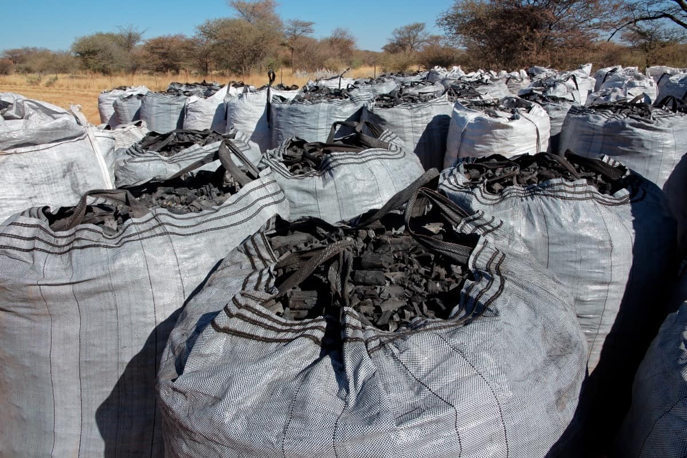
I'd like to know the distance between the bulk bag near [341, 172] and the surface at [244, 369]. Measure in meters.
1.533 m
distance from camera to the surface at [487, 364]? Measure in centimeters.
167.8 cm
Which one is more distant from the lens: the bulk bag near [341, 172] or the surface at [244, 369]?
The bulk bag near [341, 172]
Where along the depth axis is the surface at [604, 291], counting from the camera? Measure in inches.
100.6 in
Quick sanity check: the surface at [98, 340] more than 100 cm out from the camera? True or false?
True
